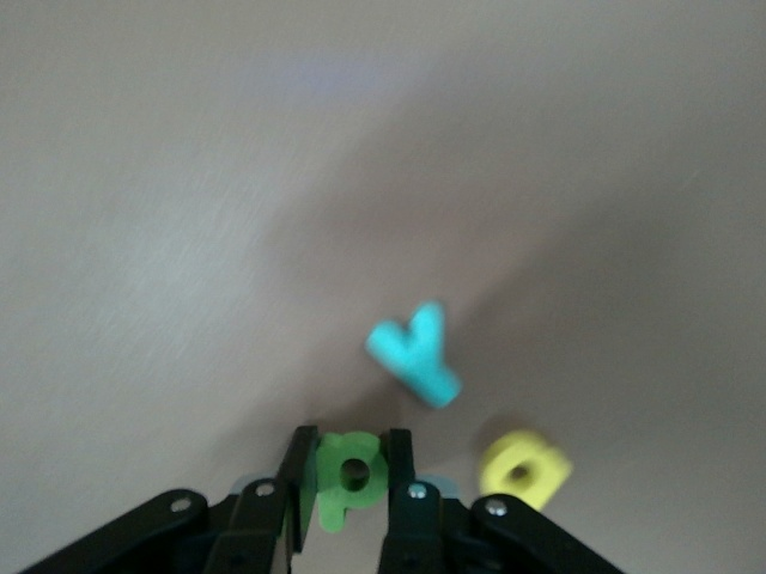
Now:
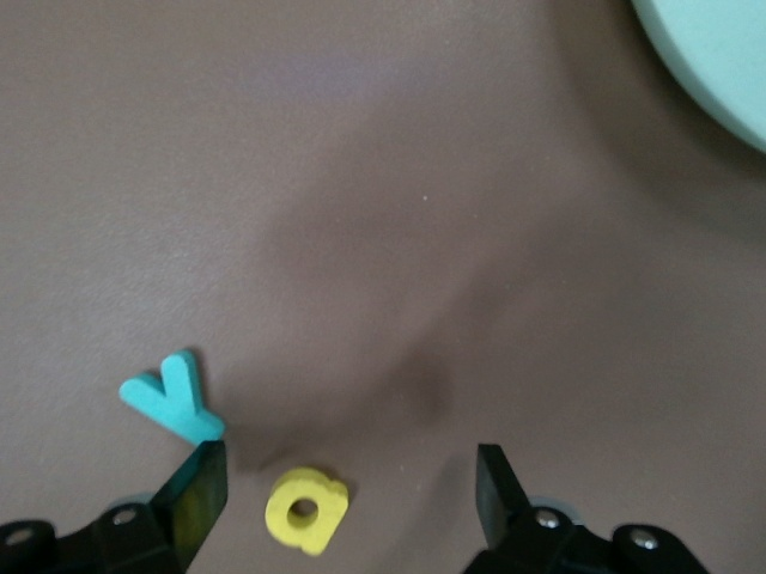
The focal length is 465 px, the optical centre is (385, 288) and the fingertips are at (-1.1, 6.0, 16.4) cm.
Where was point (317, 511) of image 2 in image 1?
[535, 473]
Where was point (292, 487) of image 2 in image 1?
[513, 450]
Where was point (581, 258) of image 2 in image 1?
out of view
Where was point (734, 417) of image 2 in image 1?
out of view
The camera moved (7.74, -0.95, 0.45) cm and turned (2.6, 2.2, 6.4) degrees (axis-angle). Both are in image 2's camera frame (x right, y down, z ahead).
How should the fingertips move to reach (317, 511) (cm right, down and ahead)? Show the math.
In image 1: (535, 473)
Lens distortion: small
Corrected for the turn = (535, 473) rotated by (-2.6, -2.2, -6.4) degrees = (539, 478)
Disparity in x = 539 - 317 = 222 px
Pixels from centre = 539 - 385 = 154 px
Depth = (focal length * move right - pixels from centre * move ahead) / disparity = (465 * 7.74 - 154 * 0.45) / 222 = (3599.1 - 69.3) / 222 = 3529.8 / 222 = 15.9 cm
Right of the camera = (x - centre x) * depth / focal length = (317 - 385) * 15.9 / 465 = -2.3 cm
Down from the camera = (y - centre y) * depth / focal length = (511 - 288) * 15.9 / 465 = 7.6 cm
Offset = (right, down, depth) - fingertips = (-2.3, 7.6, 15.9) - (-1.1, 6.0, 16.4) = (-1.2, 1.6, -0.5) cm
Would the fingertips close on that exact spot? maybe
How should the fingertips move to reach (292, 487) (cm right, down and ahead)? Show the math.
In image 1: (513, 450)
Lens distortion: small
Corrected for the turn = (513, 450) rotated by (-2.6, -2.2, -6.4) degrees = (514, 458)
Disparity in x = 514 - 292 = 222 px
Pixels from centre = 514 - 385 = 129 px
Depth = (focal length * move right - pixels from centre * move ahead) / disparity = (465 * 7.74 - 129 * 0.45) / 222 = (3599.1 - 58.05) / 222 = 3541.05 / 222 = 16.0 cm
Right of the camera = (x - centre x) * depth / focal length = (292 - 385) * 16.0 / 465 = -3.2 cm
Down from the camera = (y - centre y) * depth / focal length = (487 - 288) * 16.0 / 465 = 6.8 cm
Offset = (right, down, depth) - fingertips = (-3.2, 6.8, 16.0) - (-1.1, 6.0, 16.4) = (-2.1, 0.8, -0.4) cm
Would the fingertips close on that exact spot? maybe
